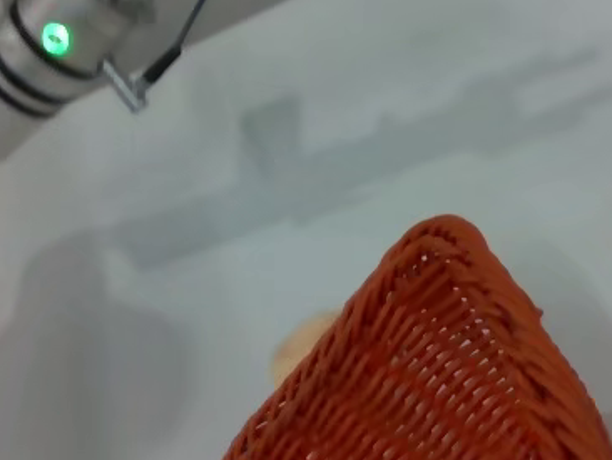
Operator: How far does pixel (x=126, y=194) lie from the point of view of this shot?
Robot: 0.728 m
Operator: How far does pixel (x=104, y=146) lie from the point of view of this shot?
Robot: 0.789 m
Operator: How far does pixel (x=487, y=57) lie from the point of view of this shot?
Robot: 0.676 m
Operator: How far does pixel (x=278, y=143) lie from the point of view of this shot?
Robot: 0.702 m
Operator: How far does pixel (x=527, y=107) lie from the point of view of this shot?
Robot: 0.621 m
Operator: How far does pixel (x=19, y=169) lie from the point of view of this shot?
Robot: 0.814 m
